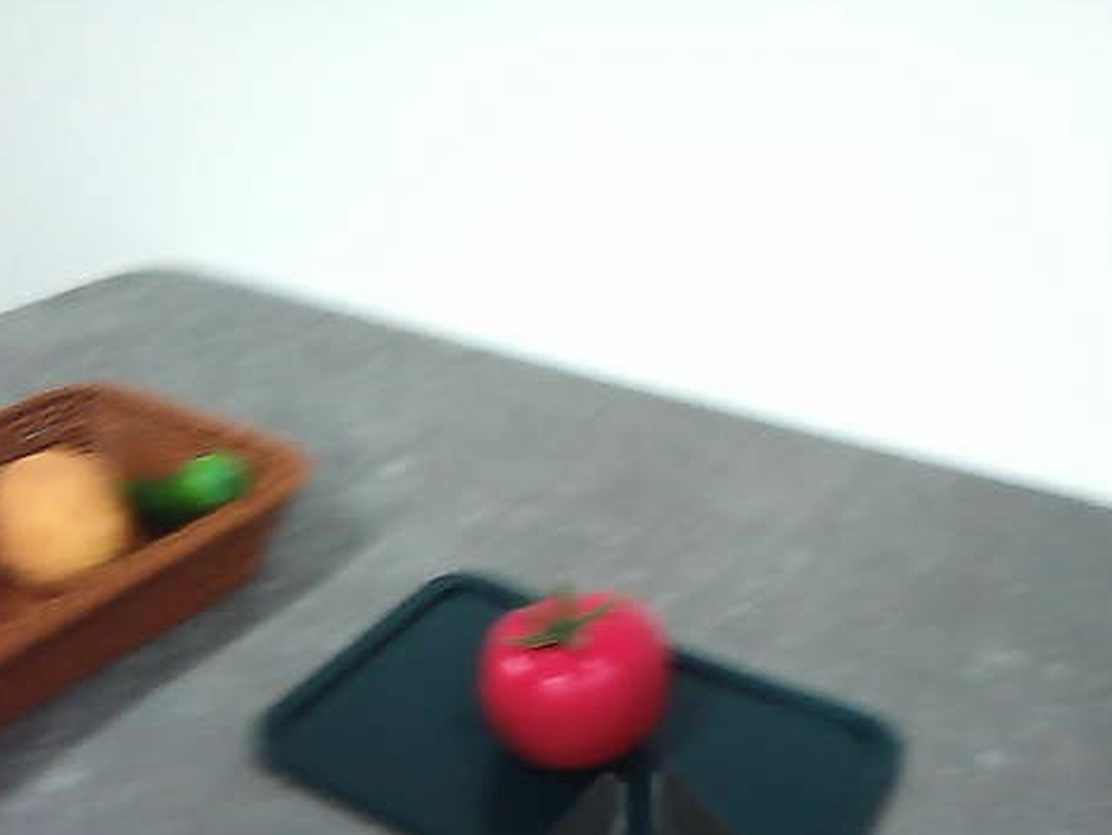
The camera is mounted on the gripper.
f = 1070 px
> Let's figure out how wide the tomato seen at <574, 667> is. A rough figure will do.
~8 cm.
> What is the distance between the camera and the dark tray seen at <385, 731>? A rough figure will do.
~49 cm.
